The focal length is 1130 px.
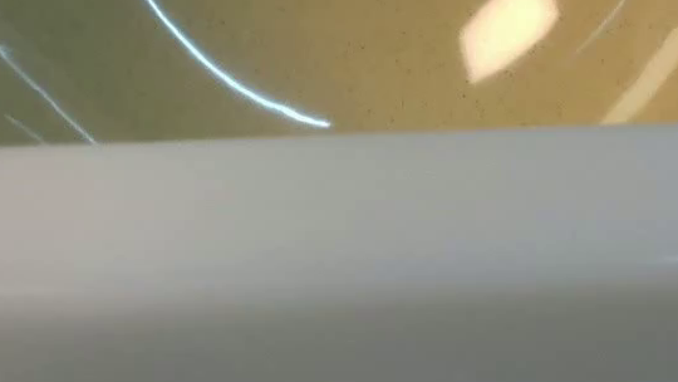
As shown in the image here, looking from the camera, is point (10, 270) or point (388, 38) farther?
point (388, 38)

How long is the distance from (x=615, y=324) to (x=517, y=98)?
0.25 m

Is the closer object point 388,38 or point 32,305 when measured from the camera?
point 32,305

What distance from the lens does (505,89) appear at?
37.5cm

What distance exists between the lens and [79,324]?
0.421ft

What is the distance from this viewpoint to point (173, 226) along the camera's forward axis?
131mm

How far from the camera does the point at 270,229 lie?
129mm

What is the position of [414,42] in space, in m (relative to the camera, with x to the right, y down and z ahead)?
(0.026, -0.051, 0.396)

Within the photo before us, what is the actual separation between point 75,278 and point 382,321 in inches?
1.30

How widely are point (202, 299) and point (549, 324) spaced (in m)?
0.04

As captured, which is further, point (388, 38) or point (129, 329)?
point (388, 38)

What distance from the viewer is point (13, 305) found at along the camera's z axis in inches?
5.04

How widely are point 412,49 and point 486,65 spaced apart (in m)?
0.03

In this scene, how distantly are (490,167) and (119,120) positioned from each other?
250 millimetres

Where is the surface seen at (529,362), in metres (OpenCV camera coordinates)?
(0.022, 0.020, 0.130)

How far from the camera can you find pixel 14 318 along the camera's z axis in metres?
0.13

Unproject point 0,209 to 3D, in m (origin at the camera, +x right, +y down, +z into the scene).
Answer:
(-0.037, 0.002, 0.136)

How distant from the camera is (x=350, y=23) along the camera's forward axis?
1.321ft

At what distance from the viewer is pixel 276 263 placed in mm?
124

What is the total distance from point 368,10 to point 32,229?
282mm

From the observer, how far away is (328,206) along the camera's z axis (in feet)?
0.43
